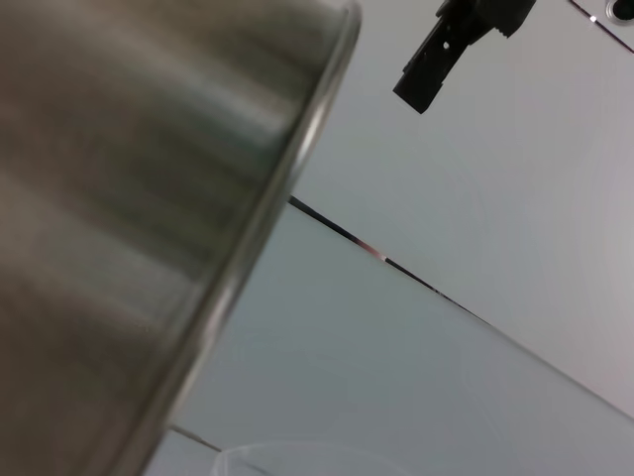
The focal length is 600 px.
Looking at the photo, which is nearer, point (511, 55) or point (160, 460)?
point (160, 460)

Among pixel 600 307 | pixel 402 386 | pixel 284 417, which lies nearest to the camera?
pixel 284 417

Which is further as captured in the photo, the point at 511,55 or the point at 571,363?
the point at 571,363

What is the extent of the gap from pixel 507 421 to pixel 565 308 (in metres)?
0.203

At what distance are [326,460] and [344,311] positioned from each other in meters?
0.202

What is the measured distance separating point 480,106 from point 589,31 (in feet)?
0.463

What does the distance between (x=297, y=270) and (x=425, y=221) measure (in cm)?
21.0

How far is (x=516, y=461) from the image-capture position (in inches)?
27.87

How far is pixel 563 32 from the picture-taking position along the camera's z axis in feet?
2.246

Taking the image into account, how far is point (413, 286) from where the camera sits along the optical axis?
782 mm

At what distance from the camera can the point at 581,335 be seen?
856 millimetres

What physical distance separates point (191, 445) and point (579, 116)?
574 mm

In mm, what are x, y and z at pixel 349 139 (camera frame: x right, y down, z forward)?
(34, -133, 794)

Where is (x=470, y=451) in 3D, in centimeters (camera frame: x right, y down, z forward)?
(16.6, 24.1, 68.7)

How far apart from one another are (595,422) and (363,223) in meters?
0.400

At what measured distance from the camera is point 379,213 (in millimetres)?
841

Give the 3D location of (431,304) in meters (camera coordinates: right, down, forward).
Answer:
(0.137, 0.083, 0.761)

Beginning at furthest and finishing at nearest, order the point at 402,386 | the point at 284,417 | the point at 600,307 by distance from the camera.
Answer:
the point at 600,307, the point at 402,386, the point at 284,417

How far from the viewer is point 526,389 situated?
30.73 inches

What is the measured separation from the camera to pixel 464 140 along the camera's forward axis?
76.9cm

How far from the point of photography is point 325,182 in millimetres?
828

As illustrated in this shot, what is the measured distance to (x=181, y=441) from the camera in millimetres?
503

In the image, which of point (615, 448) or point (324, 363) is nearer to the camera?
point (324, 363)
